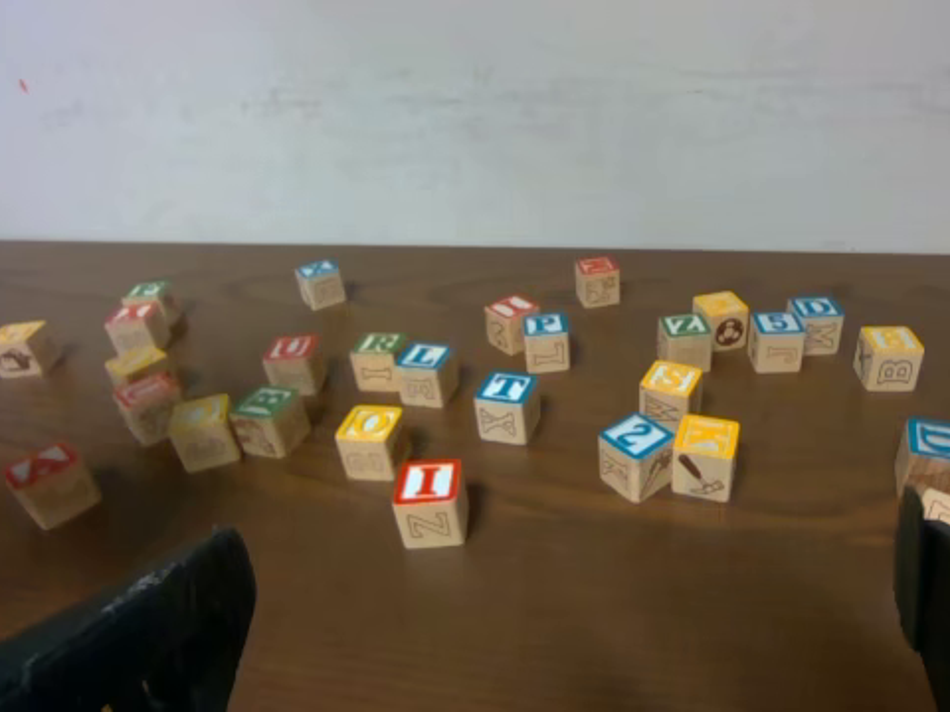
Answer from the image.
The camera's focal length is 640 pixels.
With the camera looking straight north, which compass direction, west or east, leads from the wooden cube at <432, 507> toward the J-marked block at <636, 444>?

east

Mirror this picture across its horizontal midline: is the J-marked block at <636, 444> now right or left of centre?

right

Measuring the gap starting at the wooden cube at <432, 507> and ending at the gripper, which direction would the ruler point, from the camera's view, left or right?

right

